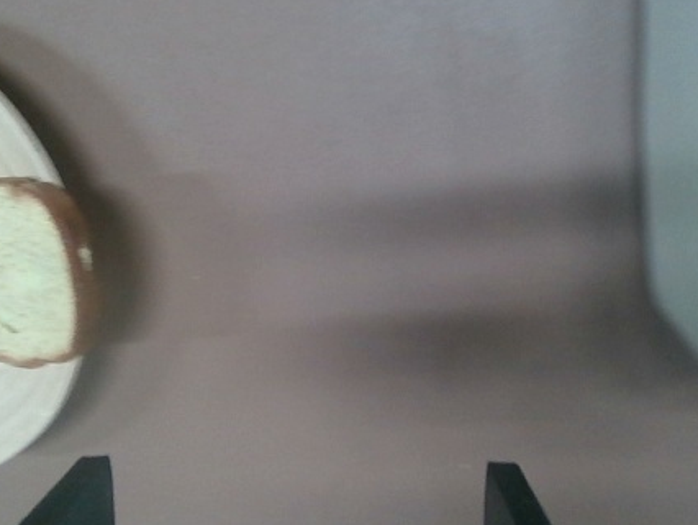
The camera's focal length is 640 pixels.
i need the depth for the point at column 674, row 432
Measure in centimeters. 35.5 cm
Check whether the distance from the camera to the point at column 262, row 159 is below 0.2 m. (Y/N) N
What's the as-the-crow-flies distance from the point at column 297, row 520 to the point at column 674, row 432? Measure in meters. 0.240 m
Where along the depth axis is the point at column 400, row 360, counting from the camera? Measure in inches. 15.0 in
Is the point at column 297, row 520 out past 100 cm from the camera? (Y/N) N
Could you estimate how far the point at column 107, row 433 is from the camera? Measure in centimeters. 44.2 cm
